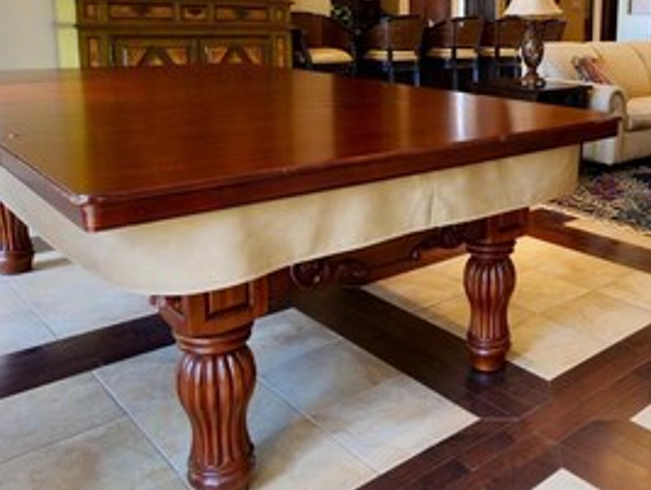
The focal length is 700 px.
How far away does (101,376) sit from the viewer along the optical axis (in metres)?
2.41

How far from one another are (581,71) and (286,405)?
3.51 meters

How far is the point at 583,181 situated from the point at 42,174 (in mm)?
3730

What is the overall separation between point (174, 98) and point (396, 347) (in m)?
1.10

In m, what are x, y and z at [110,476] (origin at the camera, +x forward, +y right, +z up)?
(1.91, -0.47, -0.53)

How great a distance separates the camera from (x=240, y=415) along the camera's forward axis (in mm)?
1717

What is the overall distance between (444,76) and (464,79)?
9.4 inches

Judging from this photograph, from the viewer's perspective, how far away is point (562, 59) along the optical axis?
15.6 feet

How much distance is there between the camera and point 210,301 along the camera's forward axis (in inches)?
61.0

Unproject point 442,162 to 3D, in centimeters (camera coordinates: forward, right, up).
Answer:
(157, 27, 19)

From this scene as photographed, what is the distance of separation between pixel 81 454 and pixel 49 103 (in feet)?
3.36

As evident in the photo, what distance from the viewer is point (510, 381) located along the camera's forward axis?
6.95 feet

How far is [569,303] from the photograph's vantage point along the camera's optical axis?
8.55 ft

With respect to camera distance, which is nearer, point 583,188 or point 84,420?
point 84,420

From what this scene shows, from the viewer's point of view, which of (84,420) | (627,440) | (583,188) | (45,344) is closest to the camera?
(627,440)

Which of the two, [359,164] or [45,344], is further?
[45,344]

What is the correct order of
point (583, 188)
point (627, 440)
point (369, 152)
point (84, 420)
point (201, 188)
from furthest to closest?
point (583, 188) → point (84, 420) → point (627, 440) → point (369, 152) → point (201, 188)

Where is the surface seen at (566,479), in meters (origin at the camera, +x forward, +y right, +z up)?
(1.68, 0.59, -0.56)

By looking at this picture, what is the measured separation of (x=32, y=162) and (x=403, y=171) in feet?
2.28

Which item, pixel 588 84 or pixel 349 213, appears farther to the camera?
pixel 588 84

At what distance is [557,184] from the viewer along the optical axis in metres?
1.90

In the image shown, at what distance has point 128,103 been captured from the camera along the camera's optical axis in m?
2.32

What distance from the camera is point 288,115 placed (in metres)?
2.02
